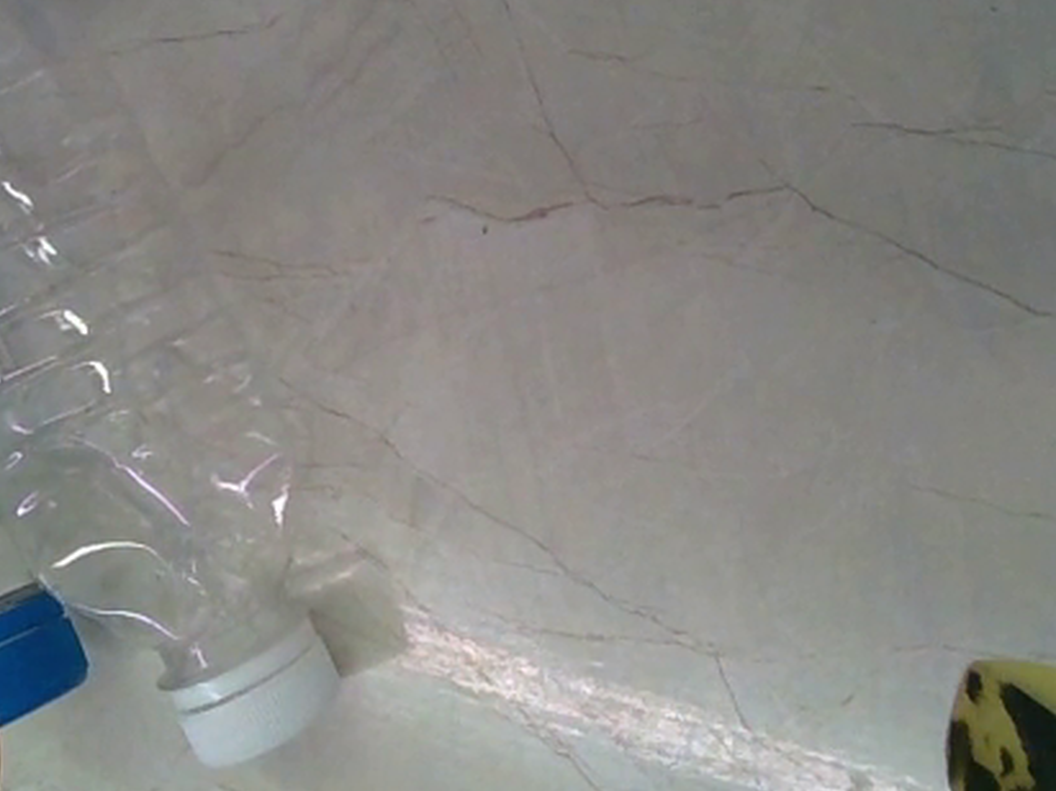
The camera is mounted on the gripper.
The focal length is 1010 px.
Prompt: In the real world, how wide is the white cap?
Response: Probably around 1.7cm.

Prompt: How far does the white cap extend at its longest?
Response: That's around 3.1cm.

